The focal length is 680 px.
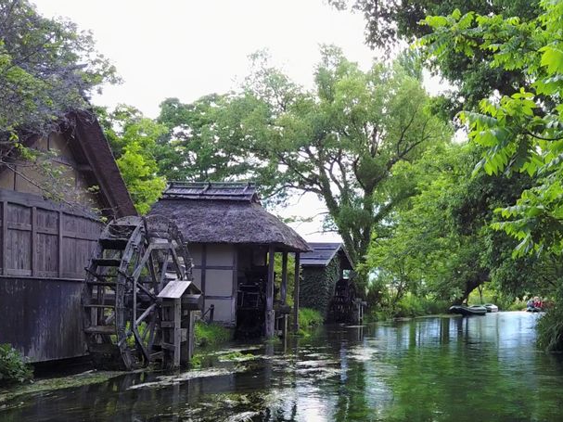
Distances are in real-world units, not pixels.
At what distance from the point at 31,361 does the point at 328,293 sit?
79.1 feet

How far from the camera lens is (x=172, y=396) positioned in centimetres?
1089

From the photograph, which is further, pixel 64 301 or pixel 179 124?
pixel 179 124

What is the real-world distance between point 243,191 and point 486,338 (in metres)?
10.8

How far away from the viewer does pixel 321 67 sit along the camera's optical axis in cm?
4040

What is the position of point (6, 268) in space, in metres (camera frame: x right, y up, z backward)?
(-5.02, -1.05, -12.36)

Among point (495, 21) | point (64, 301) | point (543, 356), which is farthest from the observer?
point (543, 356)

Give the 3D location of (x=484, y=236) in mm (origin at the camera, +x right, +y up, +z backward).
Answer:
(5366, -662, -18040)

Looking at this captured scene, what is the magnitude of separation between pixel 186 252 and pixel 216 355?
2.73m

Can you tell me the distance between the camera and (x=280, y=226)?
22.8 m

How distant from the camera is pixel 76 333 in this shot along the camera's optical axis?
14.7m

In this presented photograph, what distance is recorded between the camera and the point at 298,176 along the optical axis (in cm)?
3992

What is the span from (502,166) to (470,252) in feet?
68.0

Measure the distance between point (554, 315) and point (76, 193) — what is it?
44.5 ft

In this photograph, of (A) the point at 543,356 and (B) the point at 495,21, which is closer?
(B) the point at 495,21

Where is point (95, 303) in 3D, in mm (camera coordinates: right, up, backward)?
(-3871, -1935, -14164)

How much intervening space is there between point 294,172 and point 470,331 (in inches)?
558

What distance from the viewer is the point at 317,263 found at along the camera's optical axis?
34020mm

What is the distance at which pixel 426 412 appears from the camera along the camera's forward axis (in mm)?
9881

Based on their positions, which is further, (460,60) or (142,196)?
(142,196)

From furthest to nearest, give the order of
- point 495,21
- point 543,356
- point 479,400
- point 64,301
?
point 543,356 → point 64,301 → point 479,400 → point 495,21

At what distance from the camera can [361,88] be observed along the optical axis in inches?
1436

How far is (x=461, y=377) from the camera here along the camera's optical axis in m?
14.0
